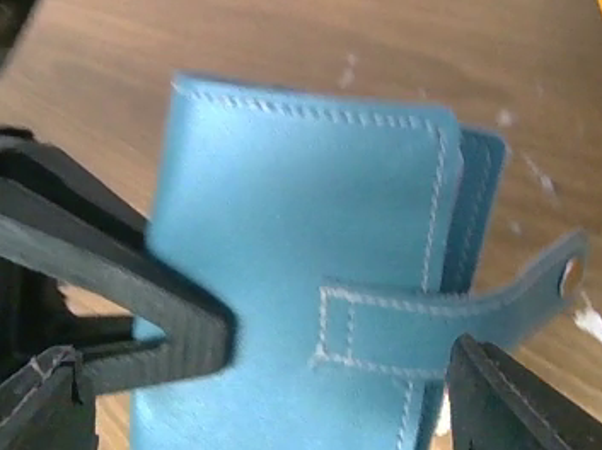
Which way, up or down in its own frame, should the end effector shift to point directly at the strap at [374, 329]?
down
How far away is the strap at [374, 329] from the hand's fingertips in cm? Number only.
5
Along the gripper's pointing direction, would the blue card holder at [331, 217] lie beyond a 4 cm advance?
Yes
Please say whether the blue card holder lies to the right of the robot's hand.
Yes
